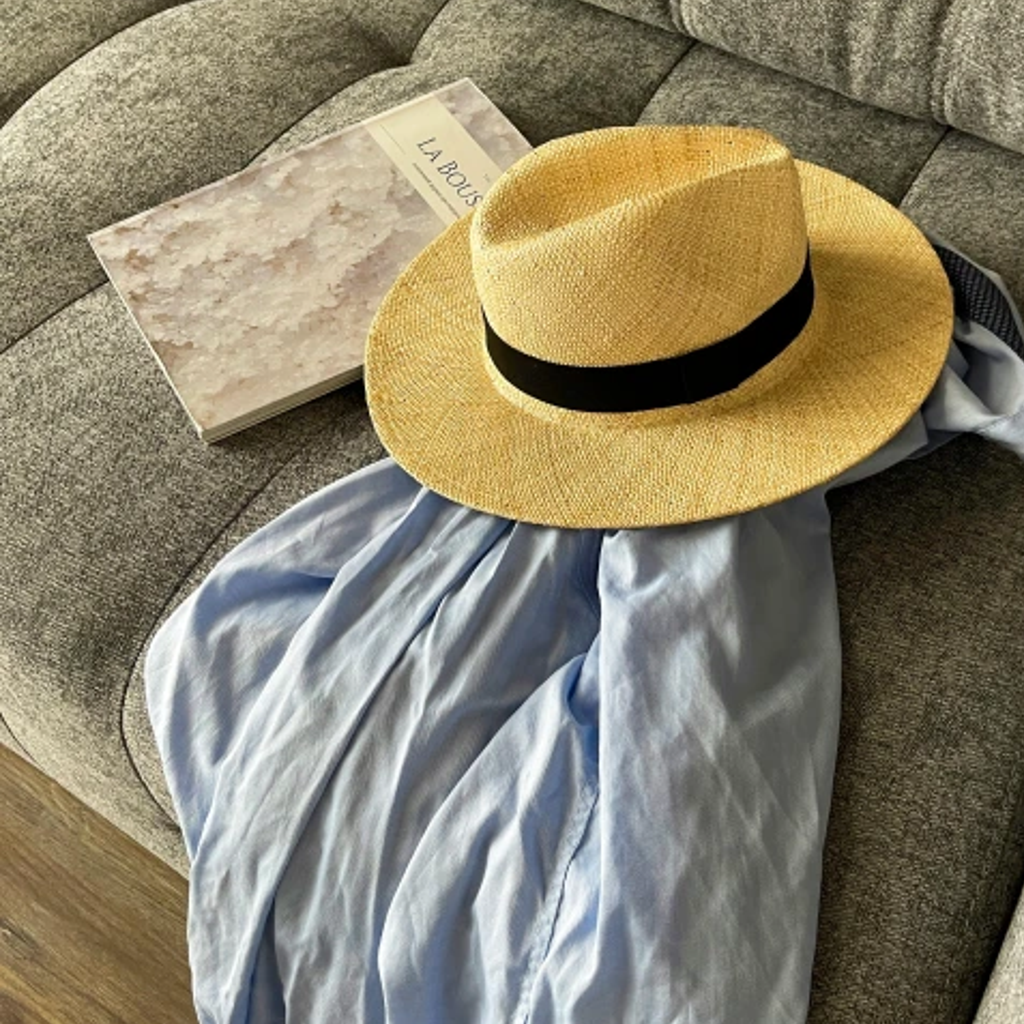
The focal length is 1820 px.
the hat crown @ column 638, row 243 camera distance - 94.8 cm
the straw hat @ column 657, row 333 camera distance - 96.6 cm
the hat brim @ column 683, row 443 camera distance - 98.8 cm
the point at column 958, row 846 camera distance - 89.0 cm
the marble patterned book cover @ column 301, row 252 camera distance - 117.3 cm
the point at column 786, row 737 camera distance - 90.2 cm
